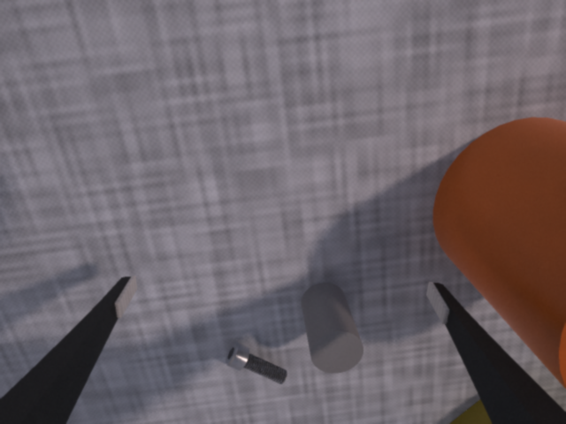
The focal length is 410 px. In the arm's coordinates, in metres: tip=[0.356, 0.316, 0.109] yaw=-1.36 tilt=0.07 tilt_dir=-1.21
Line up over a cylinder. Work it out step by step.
Cylinder: pixel (331, 329)
Going straight down, the gripper lands at: (276, 234)
Error right in the picture ~ 0.022 m
Error up in the picture ~ -0.027 m
Picture right, in the arm's axes = (cos(yaw), sin(yaw)) = (cos(-1.36), sin(-1.36)) = (0.209, -0.978)
Picture up, in the arm's axes = (-sin(yaw), cos(yaw)) = (0.978, 0.209)
Move = error right * picture right + error up * picture up = 0.022 * (0.209, -0.978) + (-0.027) * (0.978, 0.209) = (-0.022, -0.027) m
New position = tip + move = (0.356, 0.316) + (-0.022, -0.027) = (0.334, 0.289) m
Distance to move = sqrt((-0.022)**2 + (-0.027)**2) = 0.035 m
Lined up already (within 0.02 m)? 0.035 >= 0.02, so no
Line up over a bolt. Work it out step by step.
Bolt: pixel (254, 363)
Going straight down, the gripper lands at: (276, 234)
Error right in the picture ~ -0.011 m
Error up in the picture ~ -0.070 m
Picture right, in the arm's axes = (cos(yaw), sin(yaw)) = (cos(-1.36), sin(-1.36)) = (0.209, -0.978)
Picture up, in the arm's axes = (-sin(yaw), cos(yaw)) = (0.978, 0.209)
Move = error right * picture right + error up * picture up = -0.011 * (0.209, -0.978) + (-0.070) * (0.978, 0.209) = (-0.071, -0.004) m
New position = tip + move = (0.356, 0.316) + (-0.071, -0.004) = (0.285, 0.312) m
Distance to move = sqrt((-0.071)**2 + (-0.004)**2) = 0.071 m
Lined up already (within 0.02 m)? 0.071 >= 0.02, so no
